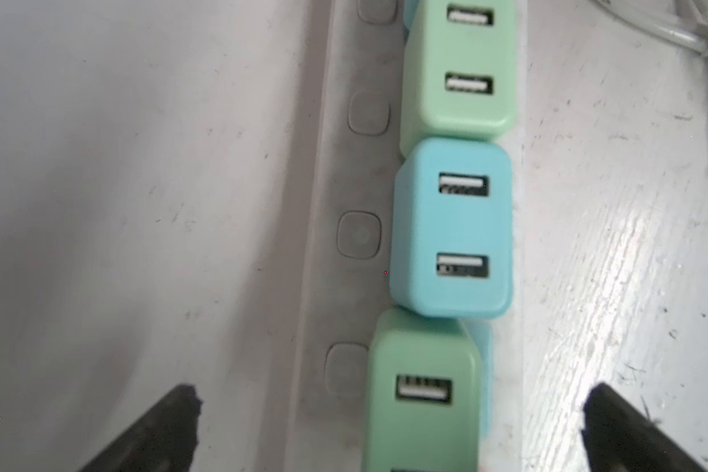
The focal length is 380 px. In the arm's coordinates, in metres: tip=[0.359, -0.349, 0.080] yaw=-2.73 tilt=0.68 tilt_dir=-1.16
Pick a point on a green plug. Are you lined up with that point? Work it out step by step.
Green plug: at (422, 416)
Going straight down, the gripper lands at: (386, 404)
Error right in the image ≈ 0.008 m
Error up in the image ≈ 0.001 m
Image right, in the arm's axes = (cos(yaw), sin(yaw)) = (cos(-2.73), sin(-2.73)) = (-0.916, -0.400)
Image up, in the arm's axes = (-sin(yaw), cos(yaw)) = (0.400, -0.916)
Move = error right × image right + error up × image up = 0.008 × (-0.916, -0.400) + 0.001 × (0.400, -0.916) = (-0.007, -0.004) m
Target = tip + move = (0.359, -0.349) + (-0.007, -0.004) = (0.352, -0.353) m
Length of the move = √((-0.007)² + (-0.004)²) = 0.008 m
Lined up (within 0.02 m)? 0.008 < 0.02, so yes
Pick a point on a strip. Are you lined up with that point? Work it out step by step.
Strip: at (359, 169)
Going straight down, the gripper lands at: (386, 404)
Error right in the image ≈ -0.008 m
Error up in the image ≈ 0.064 m
Image right, in the arm's axes = (cos(yaw), sin(yaw)) = (cos(-2.73), sin(-2.73)) = (-0.916, -0.400)
Image up, in the arm's axes = (-sin(yaw), cos(yaw)) = (0.400, -0.916)
Move = error right × image right + error up × image up = -0.008 × (-0.916, -0.400) + 0.064 × (0.400, -0.916) = (0.033, -0.055) m
Target = tip + move = (0.359, -0.349) + (0.033, -0.055) = (0.392, -0.404) m
Length of the move = √(0.033² + (-0.055)²) = 0.064 m
Lined up (within 0.02 m)? 0.064 ≥ 0.02, so no
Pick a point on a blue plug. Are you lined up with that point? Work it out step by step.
Blue plug: at (451, 228)
Going straight down, the gripper lands at: (386, 404)
Error right in the image ≈ 0.016 m
Error up in the image ≈ 0.039 m
Image right, in the arm's axes = (cos(yaw), sin(yaw)) = (cos(-2.73), sin(-2.73)) = (-0.916, -0.400)
Image up, in the arm's axes = (-sin(yaw), cos(yaw)) = (0.400, -0.916)
Move = error right × image right + error up × image up = 0.016 × (-0.916, -0.400) + 0.039 × (0.400, -0.916) = (0.001, -0.042) m
Target = tip + move = (0.359, -0.349) + (0.001, -0.042) = (0.360, -0.391) m
Length of the move = √(0.001² + (-0.042)²) = 0.042 m
Lined up (within 0.02 m)? 0.042 ≥ 0.02, so no
